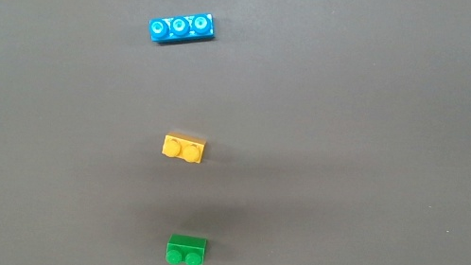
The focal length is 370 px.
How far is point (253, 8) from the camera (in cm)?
57.0
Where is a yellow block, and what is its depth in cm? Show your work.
Pixel: (183, 147)
Opposite edges: (164, 143), (203, 152)
Apparent span = sqrt((203 - 164)^2 + (152 - 143)^2) = 40 px
Real span ≈ 6.1 cm
Distance from the camera = focal length * real span / apparent span = 370 * 6.1 / 40 = 56.4 cm
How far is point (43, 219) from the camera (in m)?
0.648
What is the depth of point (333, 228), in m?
0.630
